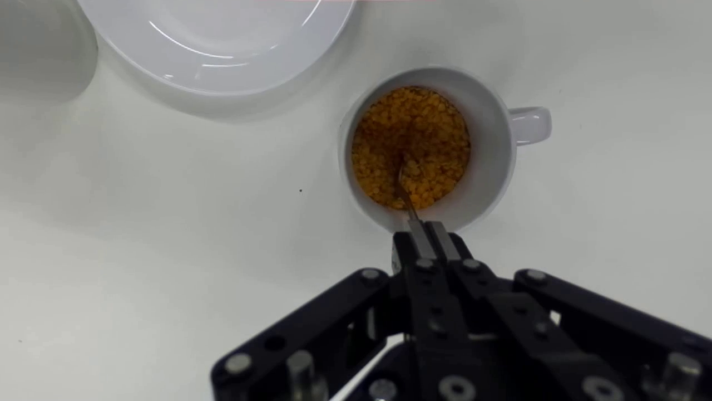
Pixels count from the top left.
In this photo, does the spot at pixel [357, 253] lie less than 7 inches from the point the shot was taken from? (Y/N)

N

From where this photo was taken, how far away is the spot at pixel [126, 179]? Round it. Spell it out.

Eleven inches

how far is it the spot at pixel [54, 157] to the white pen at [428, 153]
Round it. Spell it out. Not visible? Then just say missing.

missing

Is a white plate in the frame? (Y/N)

Y

